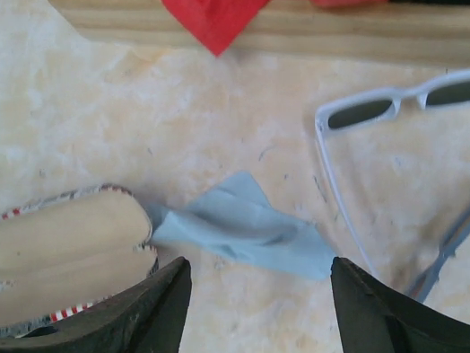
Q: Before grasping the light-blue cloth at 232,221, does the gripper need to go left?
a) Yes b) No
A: a)
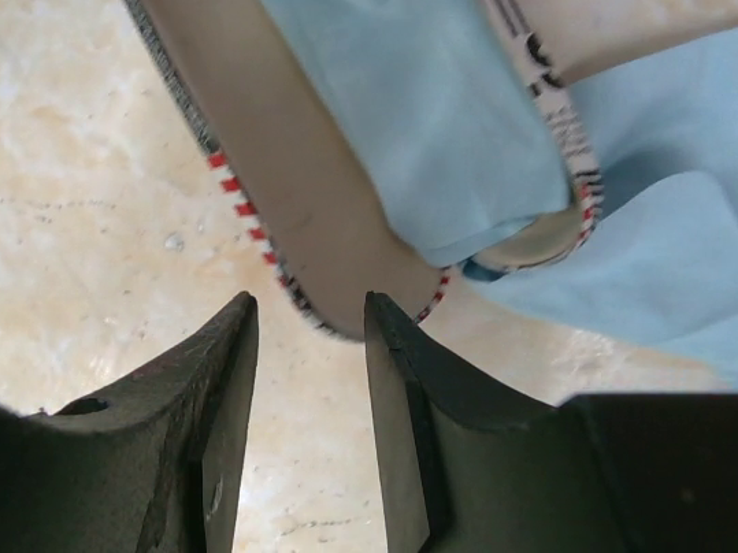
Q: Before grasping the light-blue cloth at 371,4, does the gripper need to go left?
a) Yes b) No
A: b)
